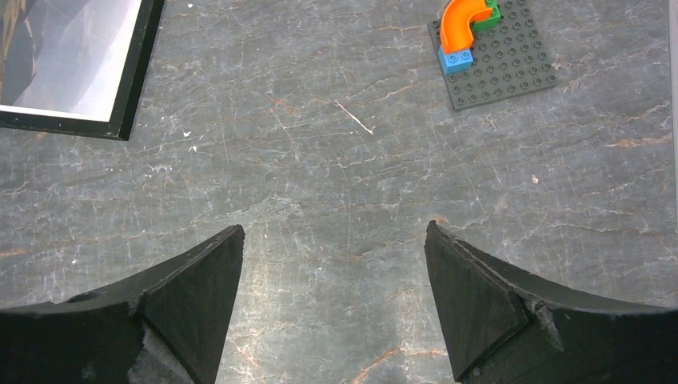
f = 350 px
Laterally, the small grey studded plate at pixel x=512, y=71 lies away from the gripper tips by 22.0 centimeters to the right.
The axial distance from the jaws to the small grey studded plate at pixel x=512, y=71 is 30.8 centimeters.
